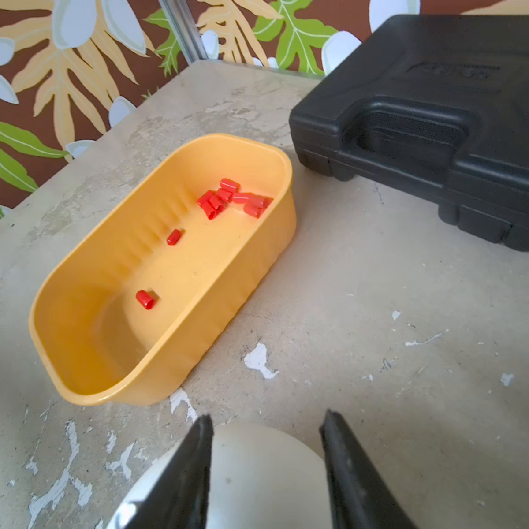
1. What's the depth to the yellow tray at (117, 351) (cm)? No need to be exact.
29 cm
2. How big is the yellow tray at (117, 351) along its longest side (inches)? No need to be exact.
10 in
